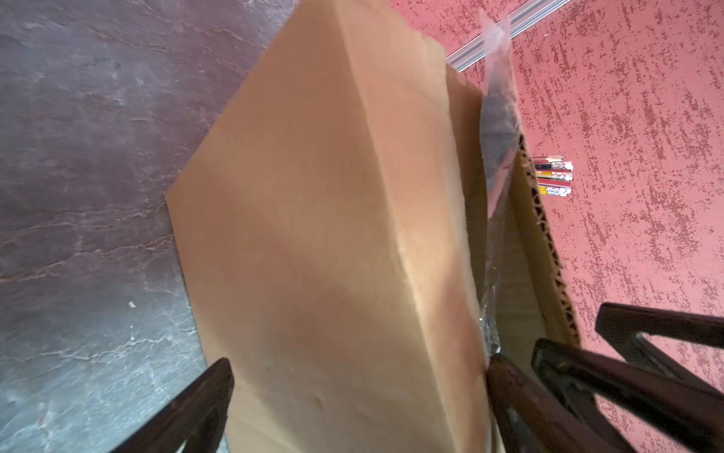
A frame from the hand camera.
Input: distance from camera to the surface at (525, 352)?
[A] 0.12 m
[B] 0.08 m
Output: [A] 0.12 m
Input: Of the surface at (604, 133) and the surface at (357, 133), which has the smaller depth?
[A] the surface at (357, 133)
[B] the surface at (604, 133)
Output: [A] the surface at (357, 133)
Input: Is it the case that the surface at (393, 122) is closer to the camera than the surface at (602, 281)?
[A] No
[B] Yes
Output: [B] Yes
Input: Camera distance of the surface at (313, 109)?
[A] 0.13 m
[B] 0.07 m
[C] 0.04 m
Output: [B] 0.07 m
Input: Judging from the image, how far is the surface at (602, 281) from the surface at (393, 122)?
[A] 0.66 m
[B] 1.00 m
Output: [A] 0.66 m
